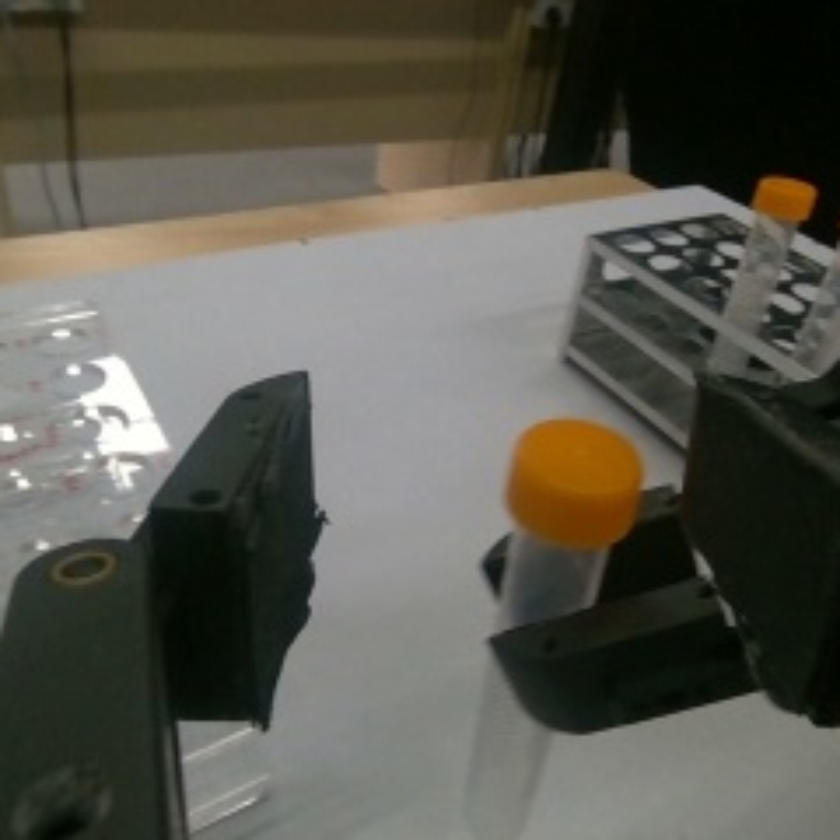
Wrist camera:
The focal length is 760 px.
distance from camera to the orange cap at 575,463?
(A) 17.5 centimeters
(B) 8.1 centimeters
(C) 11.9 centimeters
C
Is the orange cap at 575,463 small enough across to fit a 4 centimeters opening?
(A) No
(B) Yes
B
